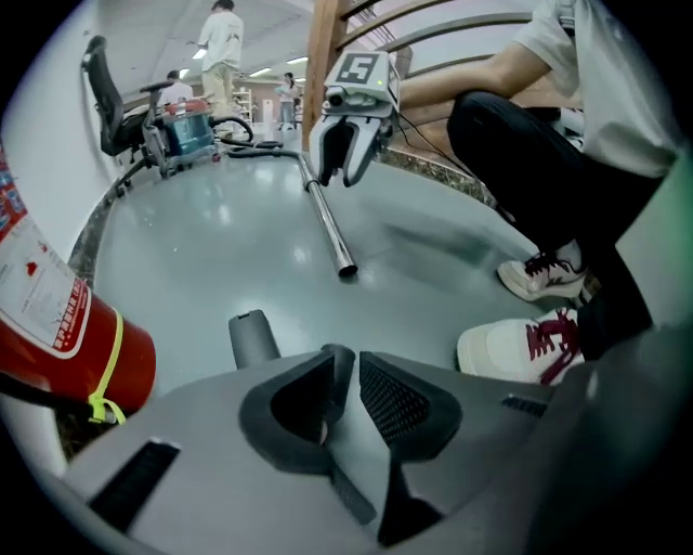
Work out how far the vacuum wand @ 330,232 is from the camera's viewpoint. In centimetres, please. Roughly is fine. 32 cm
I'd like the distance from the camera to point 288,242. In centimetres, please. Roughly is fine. 31 cm
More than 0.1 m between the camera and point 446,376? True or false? False
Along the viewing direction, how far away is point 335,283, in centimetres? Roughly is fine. 26 cm
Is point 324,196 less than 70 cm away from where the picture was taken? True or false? True
